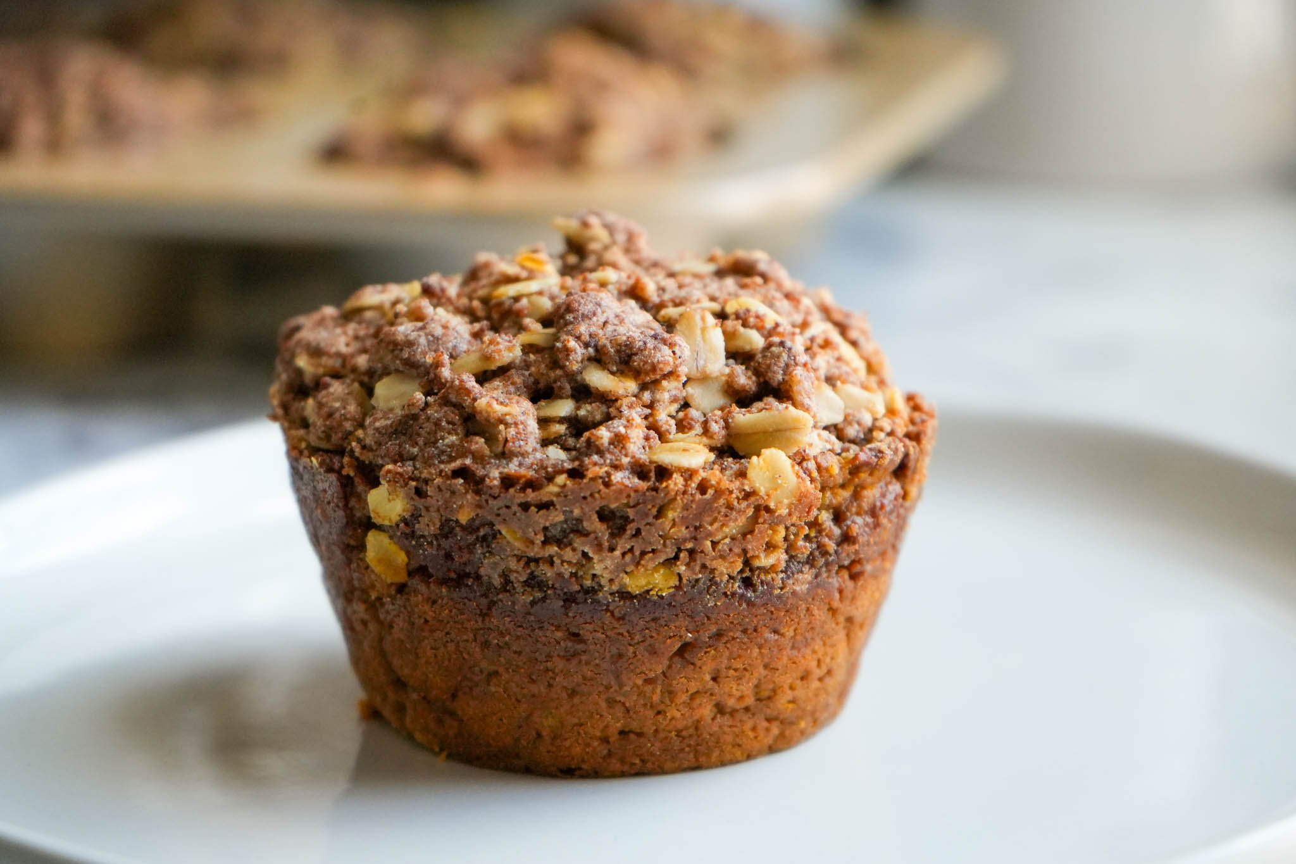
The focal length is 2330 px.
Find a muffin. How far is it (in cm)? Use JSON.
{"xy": [603, 502], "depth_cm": 24.1}
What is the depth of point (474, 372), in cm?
25.1
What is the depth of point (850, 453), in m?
0.253
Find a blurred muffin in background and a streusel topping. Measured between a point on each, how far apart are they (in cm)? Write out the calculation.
Blurred muffin in background: at (534, 112), depth ≈ 47.2 cm
Streusel topping: at (586, 361), depth ≈ 25.0 cm
Offset in the image plane ≈ 6.0 cm
Depth offset = 47.2 - 25.0 = 22.2 cm
Straight-line distance = sqrt(offset in the image plane^2 + depth offset^2) = sqrt(6.0^2 + 22.2^2) = 23.0 cm
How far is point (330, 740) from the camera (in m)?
0.264
